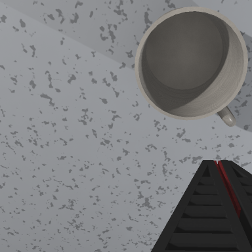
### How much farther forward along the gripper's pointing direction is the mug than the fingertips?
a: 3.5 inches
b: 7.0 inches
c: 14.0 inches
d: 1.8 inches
b

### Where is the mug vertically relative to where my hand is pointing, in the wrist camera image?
Up 0.7 inches.

